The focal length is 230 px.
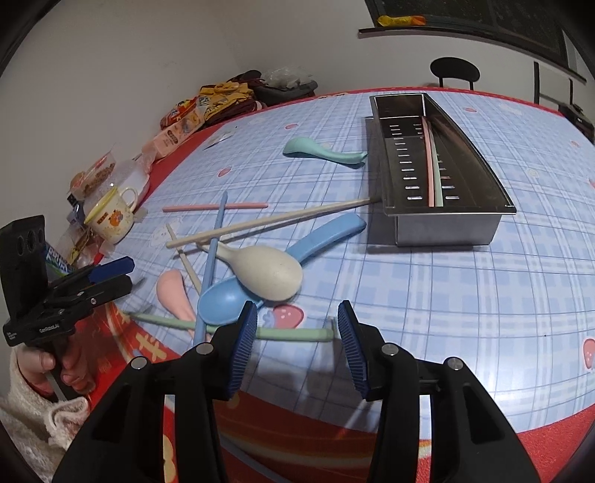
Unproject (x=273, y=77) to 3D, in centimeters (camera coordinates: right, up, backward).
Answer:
(-10.8, 83.5, -89.2)

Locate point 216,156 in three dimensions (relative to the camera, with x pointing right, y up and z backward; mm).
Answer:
(-167, 189, -433)

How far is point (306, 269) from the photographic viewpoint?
0.18 metres

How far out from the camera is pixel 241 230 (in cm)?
22.0

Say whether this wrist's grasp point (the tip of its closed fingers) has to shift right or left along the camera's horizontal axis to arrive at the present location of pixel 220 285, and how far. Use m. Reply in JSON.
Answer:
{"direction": "left", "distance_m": 0.060}

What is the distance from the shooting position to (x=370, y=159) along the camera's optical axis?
0.25 metres

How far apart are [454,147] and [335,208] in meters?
0.16

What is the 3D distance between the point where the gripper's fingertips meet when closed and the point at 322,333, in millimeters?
26

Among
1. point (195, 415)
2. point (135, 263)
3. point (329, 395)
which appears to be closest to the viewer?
point (195, 415)

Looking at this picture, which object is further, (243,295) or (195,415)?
(243,295)

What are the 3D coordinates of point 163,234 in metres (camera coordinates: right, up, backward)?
(-0.198, 0.019, -0.301)

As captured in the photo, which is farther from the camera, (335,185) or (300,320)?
(335,185)

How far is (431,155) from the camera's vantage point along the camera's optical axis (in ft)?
0.68

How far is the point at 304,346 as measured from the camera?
13.8 cm

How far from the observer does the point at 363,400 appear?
104mm

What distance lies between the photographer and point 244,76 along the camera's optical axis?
94.5cm

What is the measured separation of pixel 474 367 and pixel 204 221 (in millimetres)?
308

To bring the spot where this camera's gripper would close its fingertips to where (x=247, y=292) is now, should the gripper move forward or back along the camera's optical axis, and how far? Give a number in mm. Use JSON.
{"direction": "forward", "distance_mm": 38}

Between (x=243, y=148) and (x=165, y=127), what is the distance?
578mm

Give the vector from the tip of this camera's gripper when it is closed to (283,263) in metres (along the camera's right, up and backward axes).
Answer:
(-0.009, 0.025, -0.025)

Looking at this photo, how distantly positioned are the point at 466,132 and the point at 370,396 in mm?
347

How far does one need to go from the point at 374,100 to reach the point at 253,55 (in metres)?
1.22

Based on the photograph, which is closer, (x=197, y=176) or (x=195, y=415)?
(x=195, y=415)

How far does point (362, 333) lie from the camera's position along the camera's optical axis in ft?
0.30

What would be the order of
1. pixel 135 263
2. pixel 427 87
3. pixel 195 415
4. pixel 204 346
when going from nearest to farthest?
pixel 195 415, pixel 204 346, pixel 135 263, pixel 427 87

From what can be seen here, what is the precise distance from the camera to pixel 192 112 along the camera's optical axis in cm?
72.3

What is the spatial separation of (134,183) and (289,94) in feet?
2.71
